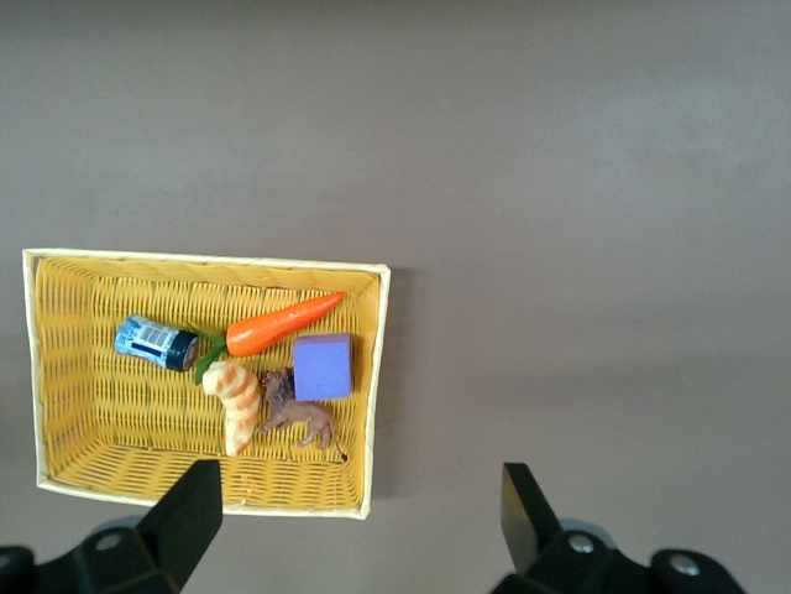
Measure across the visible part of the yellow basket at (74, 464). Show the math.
Physical span: about 38.3 cm
Edges: (32, 376), (375, 391)
Span in the image = sqrt((375 - 32)^2 + (391 - 376)^2) = 343 px
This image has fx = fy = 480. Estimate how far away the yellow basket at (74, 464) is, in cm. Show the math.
Depth = focal length * physical span / span in the image = 480 * 38.3 / 343 = 53.6 cm
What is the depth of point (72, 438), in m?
0.571
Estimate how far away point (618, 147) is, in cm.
54.4
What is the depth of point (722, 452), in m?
0.594
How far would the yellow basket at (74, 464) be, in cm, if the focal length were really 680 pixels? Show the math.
Depth = focal length * physical span / span in the image = 680 * 38.3 / 343 = 75.9 cm
